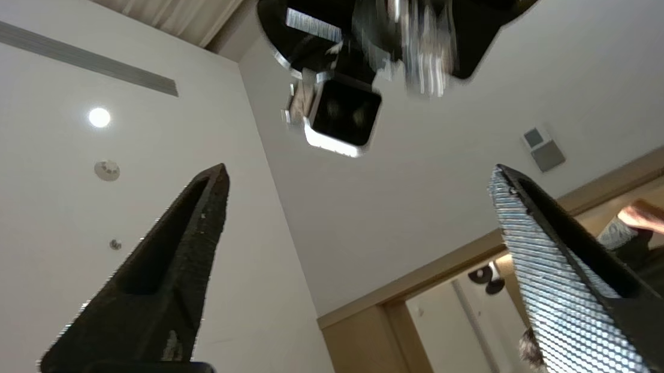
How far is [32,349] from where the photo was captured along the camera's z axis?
3.954 feet

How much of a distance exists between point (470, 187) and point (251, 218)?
1.18m

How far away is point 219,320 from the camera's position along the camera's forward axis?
169.5 centimetres

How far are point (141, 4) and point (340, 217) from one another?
5.674 ft

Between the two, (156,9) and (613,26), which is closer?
(613,26)

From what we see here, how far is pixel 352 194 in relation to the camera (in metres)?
1.98

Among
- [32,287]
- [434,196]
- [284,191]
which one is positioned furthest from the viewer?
[284,191]

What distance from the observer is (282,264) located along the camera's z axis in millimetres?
2130

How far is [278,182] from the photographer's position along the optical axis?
237.0cm

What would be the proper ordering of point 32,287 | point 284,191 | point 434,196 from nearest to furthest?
point 32,287 < point 434,196 < point 284,191

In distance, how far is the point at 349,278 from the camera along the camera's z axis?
6.371ft

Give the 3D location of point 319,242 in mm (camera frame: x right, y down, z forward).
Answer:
(-67, 307, 2097)

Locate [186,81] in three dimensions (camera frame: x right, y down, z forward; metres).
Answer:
(-0.890, -0.640, 2.374)

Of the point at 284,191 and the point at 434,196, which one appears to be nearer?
the point at 434,196

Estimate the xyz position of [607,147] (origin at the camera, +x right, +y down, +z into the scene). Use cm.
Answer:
(90.8, -12.8, 127.2)

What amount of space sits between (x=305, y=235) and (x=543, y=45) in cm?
142.2

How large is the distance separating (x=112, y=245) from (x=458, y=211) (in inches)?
55.85

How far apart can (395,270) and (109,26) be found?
6.722ft

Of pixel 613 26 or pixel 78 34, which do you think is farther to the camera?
pixel 78 34

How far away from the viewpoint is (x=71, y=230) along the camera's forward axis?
1469 millimetres

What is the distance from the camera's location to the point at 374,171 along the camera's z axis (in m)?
1.91

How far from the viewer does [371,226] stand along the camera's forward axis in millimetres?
1879

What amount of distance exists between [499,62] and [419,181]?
0.57 meters
